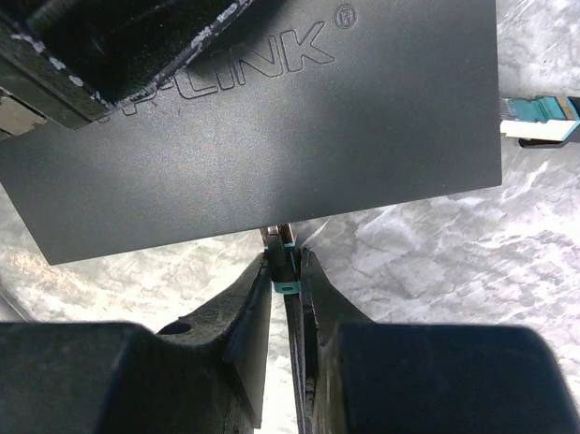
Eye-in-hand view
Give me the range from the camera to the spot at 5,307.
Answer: about 188 millimetres
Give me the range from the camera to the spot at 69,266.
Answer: about 172 millimetres
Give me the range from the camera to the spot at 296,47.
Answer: about 96 millimetres
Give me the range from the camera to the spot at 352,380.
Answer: about 31 millimetres
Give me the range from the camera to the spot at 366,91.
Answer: about 99 millimetres
